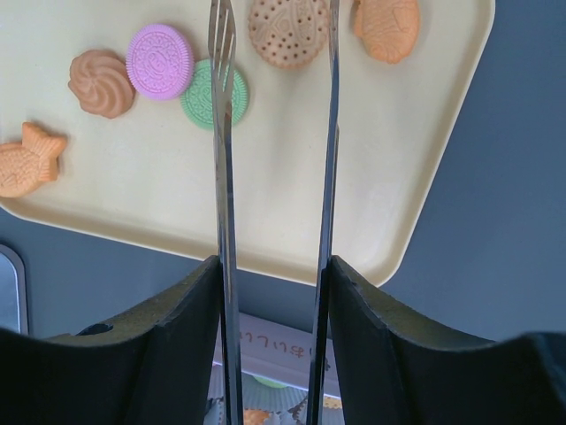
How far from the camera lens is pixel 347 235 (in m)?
0.257

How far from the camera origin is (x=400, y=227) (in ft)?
0.826

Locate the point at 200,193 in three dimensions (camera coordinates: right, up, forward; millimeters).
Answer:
(-60, 16, 252)

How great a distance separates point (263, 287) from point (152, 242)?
0.093m

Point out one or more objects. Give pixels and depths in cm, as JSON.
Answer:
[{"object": "brown swirl", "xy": [102, 83], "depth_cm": 21.5}, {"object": "pink disc", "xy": [159, 60], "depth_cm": 21.1}, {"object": "orange fish", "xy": [28, 158], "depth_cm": 23.2}, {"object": "green disc", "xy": [202, 106], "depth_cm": 22.3}]

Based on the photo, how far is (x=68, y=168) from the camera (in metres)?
0.249

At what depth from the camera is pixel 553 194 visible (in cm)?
24.0

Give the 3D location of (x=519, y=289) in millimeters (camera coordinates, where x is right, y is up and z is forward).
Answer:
(184, -57, 267)

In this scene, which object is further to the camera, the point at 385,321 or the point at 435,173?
the point at 435,173

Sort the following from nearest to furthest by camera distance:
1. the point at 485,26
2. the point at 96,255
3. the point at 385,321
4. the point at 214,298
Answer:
the point at 385,321 → the point at 214,298 → the point at 485,26 → the point at 96,255

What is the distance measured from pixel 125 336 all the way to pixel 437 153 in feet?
0.715

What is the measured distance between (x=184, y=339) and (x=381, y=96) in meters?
0.196

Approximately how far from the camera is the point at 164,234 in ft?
0.864

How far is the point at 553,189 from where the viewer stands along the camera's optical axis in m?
0.239

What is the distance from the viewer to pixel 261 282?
0.276 meters

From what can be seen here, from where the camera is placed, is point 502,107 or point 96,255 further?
point 96,255

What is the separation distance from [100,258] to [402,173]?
0.240 metres

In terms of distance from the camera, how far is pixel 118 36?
0.217 meters
